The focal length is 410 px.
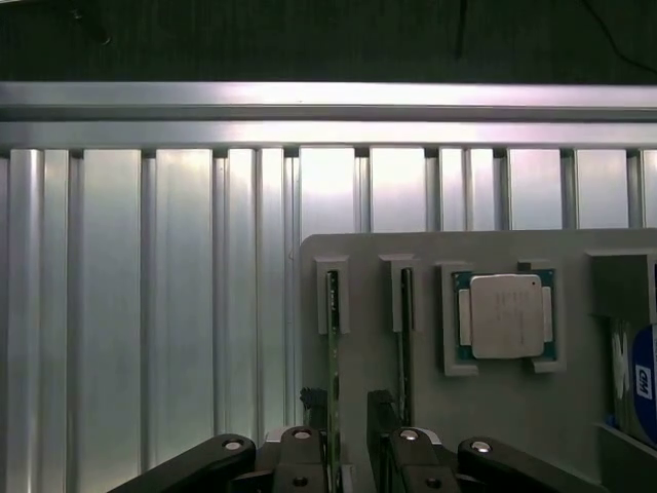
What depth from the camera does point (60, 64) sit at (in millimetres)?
1037

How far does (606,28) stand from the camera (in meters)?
1.130

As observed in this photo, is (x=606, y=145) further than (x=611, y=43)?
No

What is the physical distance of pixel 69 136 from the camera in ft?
0.731

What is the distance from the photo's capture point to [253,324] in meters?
0.225

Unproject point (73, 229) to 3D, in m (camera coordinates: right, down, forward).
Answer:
(-0.142, -0.012, 0.223)

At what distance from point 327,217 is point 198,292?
83 millimetres

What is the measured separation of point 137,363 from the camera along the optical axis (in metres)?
0.220

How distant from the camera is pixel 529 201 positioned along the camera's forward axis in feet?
0.755

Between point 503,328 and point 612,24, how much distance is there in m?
1.354

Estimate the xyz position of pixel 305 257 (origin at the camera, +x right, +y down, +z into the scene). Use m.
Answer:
(-0.012, 0.003, 0.219)

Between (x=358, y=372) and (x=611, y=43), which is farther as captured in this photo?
(x=611, y=43)

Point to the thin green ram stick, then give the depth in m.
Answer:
(333, 339), 0.198 m

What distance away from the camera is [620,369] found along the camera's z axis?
20.9 centimetres

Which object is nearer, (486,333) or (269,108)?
(486,333)

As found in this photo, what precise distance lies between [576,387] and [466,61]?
1091mm

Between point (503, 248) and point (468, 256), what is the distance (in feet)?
0.067

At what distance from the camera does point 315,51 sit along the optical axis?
1076 millimetres
